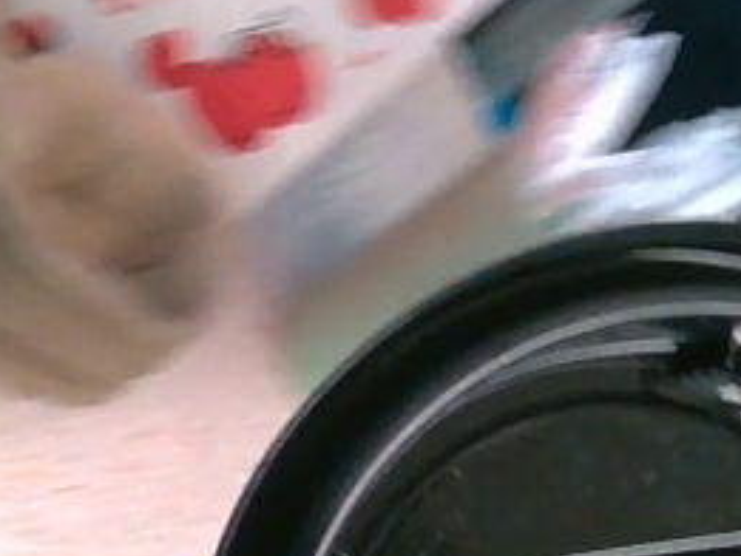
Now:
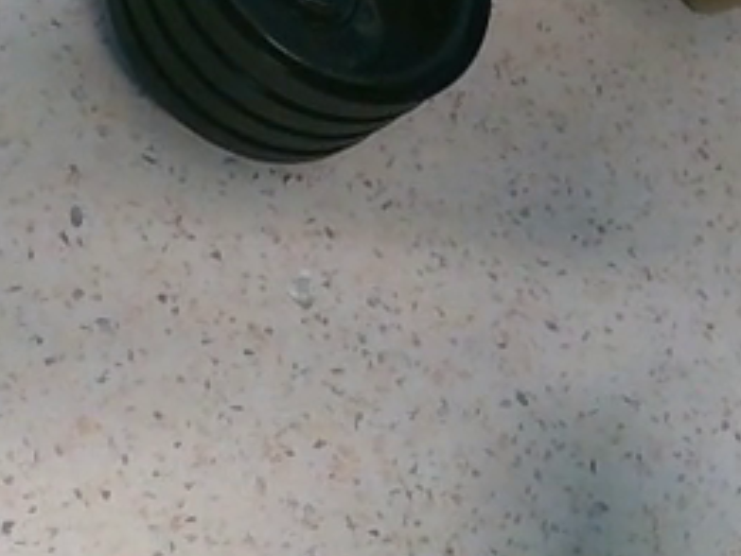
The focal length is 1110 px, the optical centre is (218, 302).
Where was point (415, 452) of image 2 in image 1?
out of view
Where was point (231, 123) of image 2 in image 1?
out of view
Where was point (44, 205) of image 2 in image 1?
out of view
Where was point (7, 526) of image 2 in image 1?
out of view
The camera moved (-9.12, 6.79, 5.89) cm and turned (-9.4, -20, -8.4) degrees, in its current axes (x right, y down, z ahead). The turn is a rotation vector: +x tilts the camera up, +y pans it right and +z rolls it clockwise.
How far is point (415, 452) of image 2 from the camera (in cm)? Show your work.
Same point in image 1: out of view, so can't triangulate
Depth ≈ 29.5 cm
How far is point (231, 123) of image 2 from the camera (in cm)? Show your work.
Same point in image 1: out of view, so can't triangulate
Depth ≈ 26.8 cm
